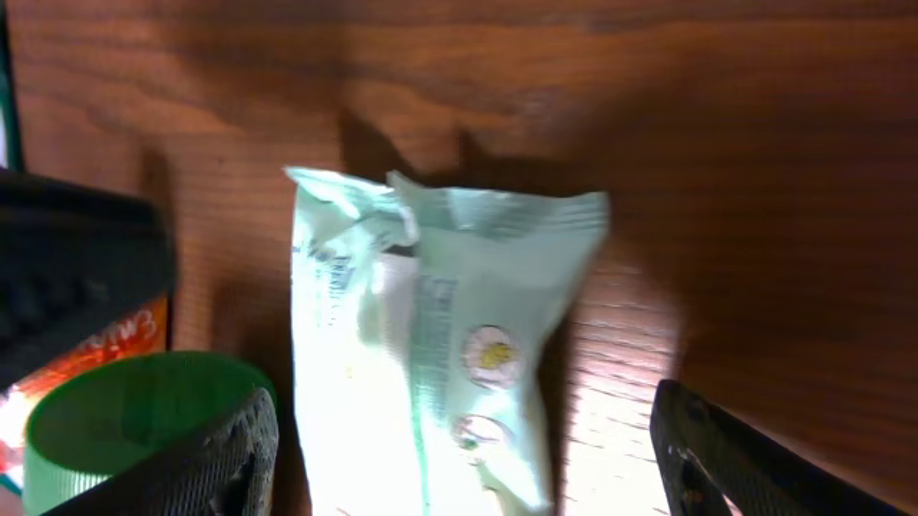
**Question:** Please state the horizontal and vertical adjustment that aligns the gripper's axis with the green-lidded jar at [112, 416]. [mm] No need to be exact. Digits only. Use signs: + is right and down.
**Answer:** (-99, 27)

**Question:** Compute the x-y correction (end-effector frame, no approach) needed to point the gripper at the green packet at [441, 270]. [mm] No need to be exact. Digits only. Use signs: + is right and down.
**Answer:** (-3, -28)

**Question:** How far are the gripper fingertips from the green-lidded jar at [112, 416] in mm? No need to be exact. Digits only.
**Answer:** 107

